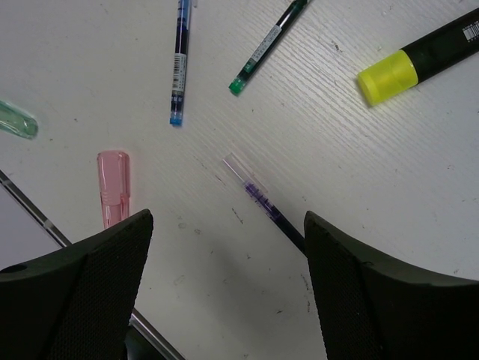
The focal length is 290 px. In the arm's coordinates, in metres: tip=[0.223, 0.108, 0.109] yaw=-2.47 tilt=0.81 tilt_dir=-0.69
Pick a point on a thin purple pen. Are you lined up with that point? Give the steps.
Thin purple pen: pixel (265, 206)
Spot straight below the gripper: (257, 193)
Offset right in the image ≈ 0.007 m
Offset up in the image ≈ -0.011 m
Image right, in the arm's axes = (cos(yaw), sin(yaw)) = (cos(-2.47), sin(-2.47)) = (-0.783, -0.622)
Image up, in the arm's axes = (-sin(yaw), cos(yaw)) = (0.622, -0.783)
Move = offset right · image right + offset up · image up = 0.007 · (-0.783, -0.622) + (-0.011) · (0.622, -0.783) = (-0.012, 0.004) m
Target = tip + move = (0.223, 0.108) + (-0.012, 0.004) = (0.211, 0.112) m
Distance to move = √((-0.012)² + 0.004²) = 0.013 m
Lined up (within 0.02 m)? 0.013 < 0.02, so yes
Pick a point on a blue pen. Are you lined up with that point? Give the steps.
Blue pen: pixel (179, 60)
Spot straight below the gripper: (257, 193)
Offset right in the image ≈ -0.065 m
Offset up in the image ≈ 0.108 m
Image right, in the arm's axes = (cos(yaw), sin(yaw)) = (cos(-2.47), sin(-2.47)) = (-0.783, -0.622)
Image up, in the arm's axes = (-sin(yaw), cos(yaw)) = (0.622, -0.783)
Move = offset right · image right + offset up · image up = -0.065 · (-0.783, -0.622) + 0.108 · (0.622, -0.783) = (0.118, -0.044) m
Target = tip + move = (0.223, 0.108) + (0.118, -0.044) = (0.341, 0.064) m
Distance to move = √(0.118² + (-0.044)²) = 0.126 m
Lined up (within 0.02 m)? 0.126 ≥ 0.02, so no
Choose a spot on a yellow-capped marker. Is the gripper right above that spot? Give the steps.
Yellow-capped marker: pixel (418, 64)
Spot straight below the gripper: (257, 193)
Offset right in the image ≈ 0.111 m
Offset up in the image ≈ 0.093 m
Image right, in the arm's axes = (cos(yaw), sin(yaw)) = (cos(-2.47), sin(-2.47)) = (-0.783, -0.622)
Image up, in the arm's axes = (-sin(yaw), cos(yaw)) = (0.622, -0.783)
Move = offset right · image right + offset up · image up = 0.111 · (-0.783, -0.622) + 0.093 · (0.622, -0.783) = (-0.029, -0.142) m
Target = tip + move = (0.223, 0.108) + (-0.029, -0.142) = (0.194, -0.034) m
Distance to move = √((-0.029)² + (-0.142)²) = 0.145 m
Lined up (within 0.02 m)? 0.145 ≥ 0.02, so no
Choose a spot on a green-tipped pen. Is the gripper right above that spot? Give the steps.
Green-tipped pen: pixel (265, 46)
Spot straight below the gripper: (257, 193)
Offset right in the image ≈ 0.006 m
Offset up in the image ≈ 0.114 m
Image right, in the arm's axes = (cos(yaw), sin(yaw)) = (cos(-2.47), sin(-2.47)) = (-0.783, -0.622)
Image up, in the arm's axes = (-sin(yaw), cos(yaw)) = (0.622, -0.783)
Move = offset right · image right + offset up · image up = 0.006 · (-0.783, -0.622) + 0.114 · (0.622, -0.783) = (0.066, -0.093) m
Target = tip + move = (0.223, 0.108) + (0.066, -0.093) = (0.289, 0.015) m
Distance to move = √(0.066² + (-0.093)²) = 0.114 m
Lined up (within 0.02 m)? 0.114 ≥ 0.02, so no
